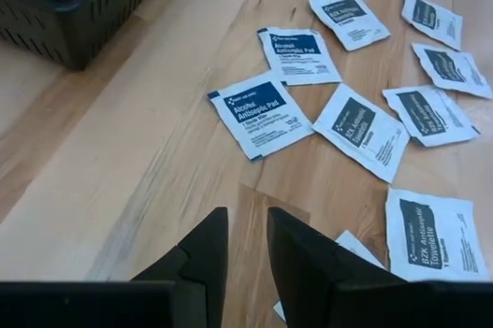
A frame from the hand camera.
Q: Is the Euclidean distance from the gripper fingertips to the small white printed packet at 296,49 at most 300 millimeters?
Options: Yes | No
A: Yes
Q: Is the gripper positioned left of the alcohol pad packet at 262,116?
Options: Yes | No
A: Yes
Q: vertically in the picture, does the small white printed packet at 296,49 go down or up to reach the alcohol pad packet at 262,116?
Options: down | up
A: down
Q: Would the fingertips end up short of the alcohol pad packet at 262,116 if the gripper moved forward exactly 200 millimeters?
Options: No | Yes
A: No
